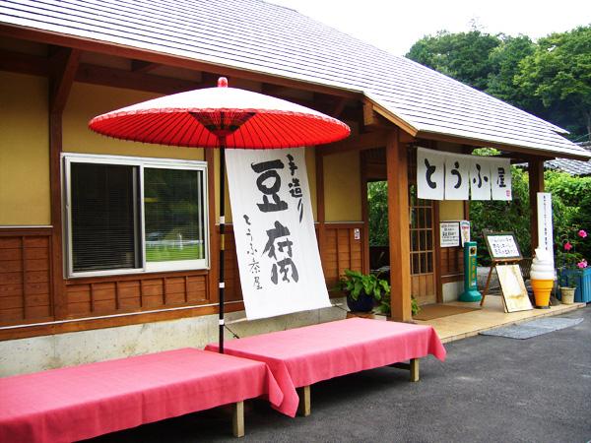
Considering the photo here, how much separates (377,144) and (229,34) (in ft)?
7.97

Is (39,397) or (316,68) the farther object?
(316,68)

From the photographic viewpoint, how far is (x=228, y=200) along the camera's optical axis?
24.5 ft

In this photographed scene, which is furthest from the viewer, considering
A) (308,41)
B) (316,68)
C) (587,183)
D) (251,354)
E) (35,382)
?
(587,183)

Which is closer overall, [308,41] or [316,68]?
[316,68]

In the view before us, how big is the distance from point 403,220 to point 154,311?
3347mm

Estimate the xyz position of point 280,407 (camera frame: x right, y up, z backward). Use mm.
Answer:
(-123, -1491, -4543)

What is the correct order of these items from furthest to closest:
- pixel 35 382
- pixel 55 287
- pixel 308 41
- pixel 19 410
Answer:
pixel 308 41
pixel 55 287
pixel 35 382
pixel 19 410

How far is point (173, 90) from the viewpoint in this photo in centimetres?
699

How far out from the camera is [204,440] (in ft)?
14.3

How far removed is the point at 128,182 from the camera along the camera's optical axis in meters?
6.45

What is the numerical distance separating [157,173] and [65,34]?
207 cm

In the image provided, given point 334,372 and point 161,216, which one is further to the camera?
point 161,216

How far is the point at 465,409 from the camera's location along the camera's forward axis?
16.3 feet

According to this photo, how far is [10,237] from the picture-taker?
5.62 meters

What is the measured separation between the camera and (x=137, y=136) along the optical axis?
5145mm

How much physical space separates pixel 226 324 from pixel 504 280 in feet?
17.4

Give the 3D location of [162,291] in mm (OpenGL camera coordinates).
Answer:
(-1580, -834, -6699)

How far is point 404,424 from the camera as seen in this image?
15.1ft

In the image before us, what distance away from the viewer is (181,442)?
4305 millimetres

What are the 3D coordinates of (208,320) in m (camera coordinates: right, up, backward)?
(-1.09, -1.24, -7.08)

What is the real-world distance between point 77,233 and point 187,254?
1.39 m

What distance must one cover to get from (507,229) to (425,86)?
5.55 meters
